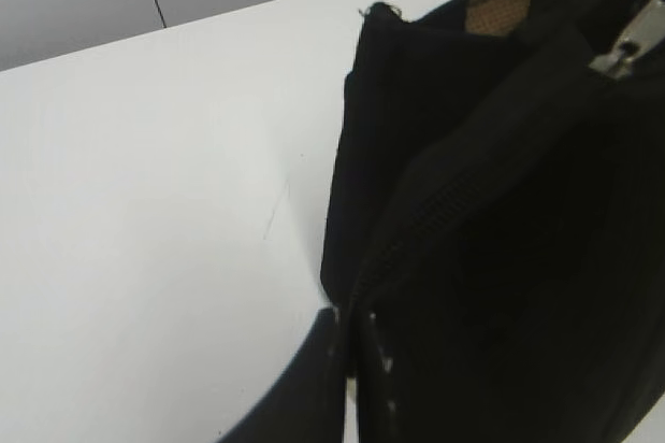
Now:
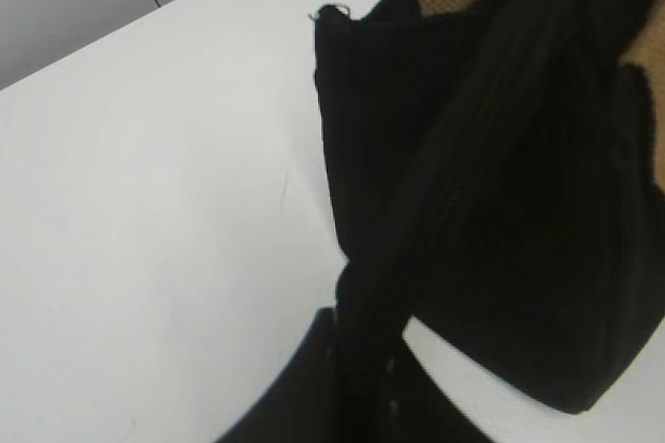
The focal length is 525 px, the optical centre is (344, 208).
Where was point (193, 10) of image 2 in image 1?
[203, 36]
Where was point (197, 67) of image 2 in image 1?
[197, 89]
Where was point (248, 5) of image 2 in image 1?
[259, 41]
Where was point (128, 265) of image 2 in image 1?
[85, 274]
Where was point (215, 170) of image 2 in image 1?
[199, 191]
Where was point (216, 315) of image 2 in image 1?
[174, 342]
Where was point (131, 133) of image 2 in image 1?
[115, 141]
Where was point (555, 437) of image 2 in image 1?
out of view
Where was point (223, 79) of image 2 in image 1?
[223, 104]
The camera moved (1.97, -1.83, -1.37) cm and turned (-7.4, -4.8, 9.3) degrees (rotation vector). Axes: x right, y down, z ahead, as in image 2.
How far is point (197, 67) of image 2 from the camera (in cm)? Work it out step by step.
Match in image 1: (197, 89)
Lens distortion: small
Without the rotation = (197, 89) rotated by (7.4, 4.8, -9.3) degrees = (216, 41)
Shift in y = 41 - 67 = -26 px
Pixels from centre = 41 - 208 = -167 px
Depth = (focal length · move down - pixels from centre · move ahead) / shift = (525 · (-1.83) - (-167) · (-1.37)) / (-26) = (-960.75 - 228.79) / (-26) = -1189.54 / (-26) = 45.8 cm
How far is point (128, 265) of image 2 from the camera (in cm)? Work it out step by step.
Match in image 1: (85, 274)
Lens distortion: small
Without the rotation = (85, 274) rotated by (7.4, 4.8, -9.3) degrees = (148, 240)
Shift in y = 240 - 265 = -25 px
Pixels from centre = 240 - 208 = 32 px
Depth = (focal length · move down - pixels from centre · move ahead) / shift = (525 · (-1.83) - 32 · (-1.37)) / (-25) = (-960.75 - (-43.84)) / (-25) = -916.91 / (-25) = 36.7 cm
